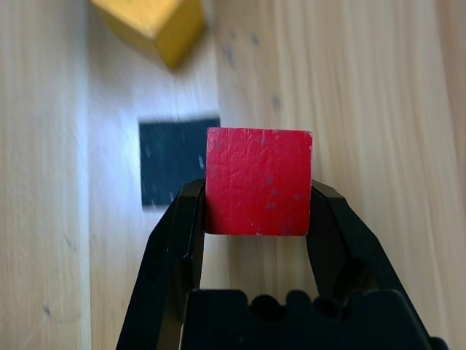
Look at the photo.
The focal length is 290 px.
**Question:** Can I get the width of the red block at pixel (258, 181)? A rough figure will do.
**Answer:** 4 centimetres

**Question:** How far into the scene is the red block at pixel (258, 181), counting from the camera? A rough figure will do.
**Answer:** 11 centimetres

